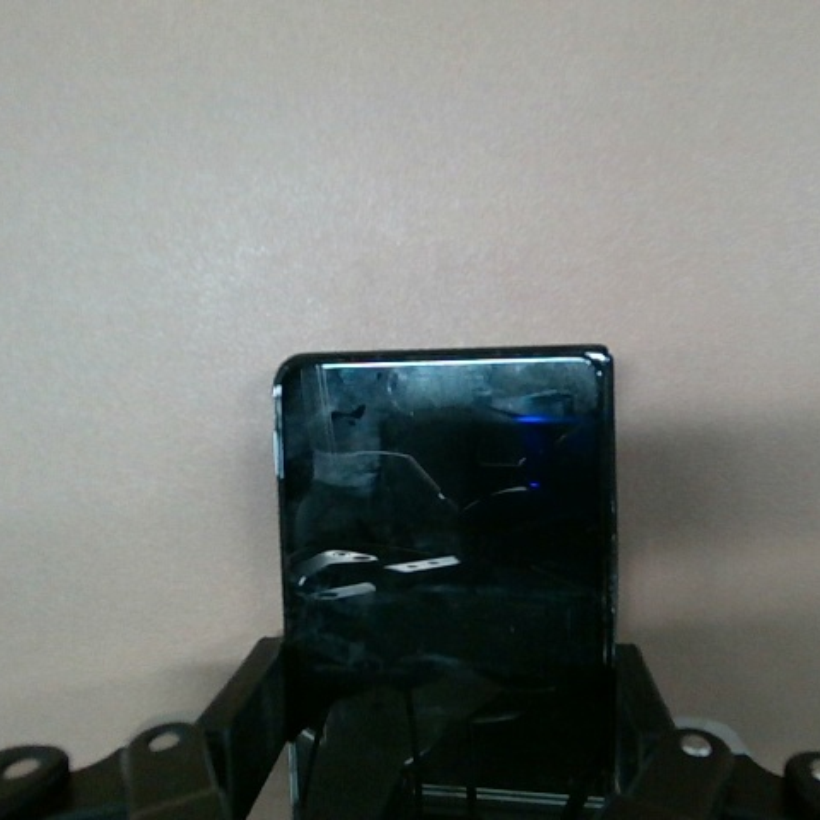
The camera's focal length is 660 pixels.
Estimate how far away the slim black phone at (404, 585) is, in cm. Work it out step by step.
True size ≈ 6.6 cm
Edges: (284, 589), (614, 579)
Apparent size = √((614 − 284)² + (589 − 579)²) = 330 px
Depth = focal length × true size / apparent size = 660 × 6.6 / 330 = 13.2 cm
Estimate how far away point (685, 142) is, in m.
0.150
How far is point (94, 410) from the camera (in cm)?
15.0
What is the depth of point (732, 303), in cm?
15.3
